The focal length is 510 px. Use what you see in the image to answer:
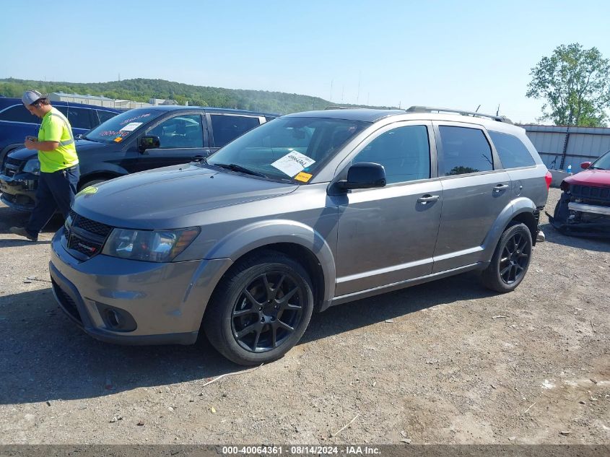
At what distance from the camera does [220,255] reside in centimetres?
319

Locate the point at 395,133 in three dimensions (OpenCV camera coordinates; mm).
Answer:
(760, -797, 4312)

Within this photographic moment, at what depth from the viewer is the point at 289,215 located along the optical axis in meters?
3.52

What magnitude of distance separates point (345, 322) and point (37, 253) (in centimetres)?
366

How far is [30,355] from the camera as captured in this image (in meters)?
3.51

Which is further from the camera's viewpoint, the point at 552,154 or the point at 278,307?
the point at 552,154

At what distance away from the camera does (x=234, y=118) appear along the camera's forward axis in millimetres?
7805

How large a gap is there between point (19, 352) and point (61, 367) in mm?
396

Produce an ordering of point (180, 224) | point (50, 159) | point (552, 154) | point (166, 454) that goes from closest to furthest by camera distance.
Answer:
point (166, 454) < point (180, 224) < point (50, 159) < point (552, 154)

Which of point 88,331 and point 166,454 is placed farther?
point 88,331

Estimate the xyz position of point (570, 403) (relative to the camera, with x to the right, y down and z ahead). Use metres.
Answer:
(1.77, 1.16, 3.41)

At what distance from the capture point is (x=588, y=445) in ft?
9.74

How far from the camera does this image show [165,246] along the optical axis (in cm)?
310

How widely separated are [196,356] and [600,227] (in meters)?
7.52

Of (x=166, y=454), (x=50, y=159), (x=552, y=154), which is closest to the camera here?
(x=166, y=454)

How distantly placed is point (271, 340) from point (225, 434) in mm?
897

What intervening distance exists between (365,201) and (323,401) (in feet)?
4.98

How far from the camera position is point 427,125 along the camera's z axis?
4586mm

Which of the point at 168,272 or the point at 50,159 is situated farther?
the point at 50,159

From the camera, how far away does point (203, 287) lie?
3.18m

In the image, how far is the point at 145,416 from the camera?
115 inches

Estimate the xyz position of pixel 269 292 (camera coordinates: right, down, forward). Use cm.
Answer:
(-24, 43, 350)

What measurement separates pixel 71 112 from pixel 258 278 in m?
10.5
